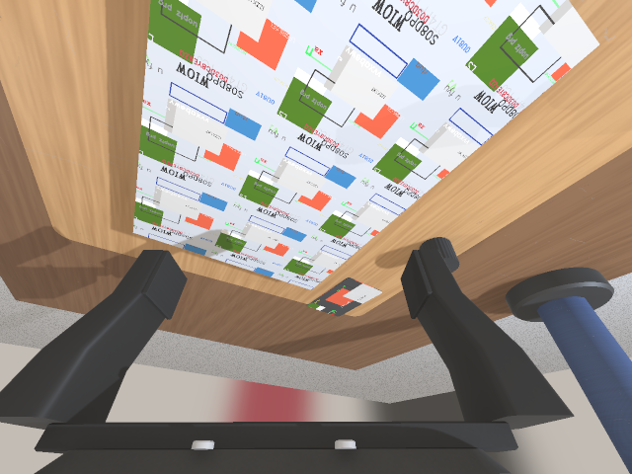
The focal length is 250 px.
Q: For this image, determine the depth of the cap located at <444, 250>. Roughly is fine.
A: about 22 cm
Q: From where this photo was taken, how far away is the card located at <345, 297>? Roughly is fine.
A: about 32 cm
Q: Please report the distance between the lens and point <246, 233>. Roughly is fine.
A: about 20 cm
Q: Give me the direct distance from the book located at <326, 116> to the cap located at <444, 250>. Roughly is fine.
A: about 16 cm
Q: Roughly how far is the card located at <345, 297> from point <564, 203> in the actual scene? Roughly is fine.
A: about 22 cm
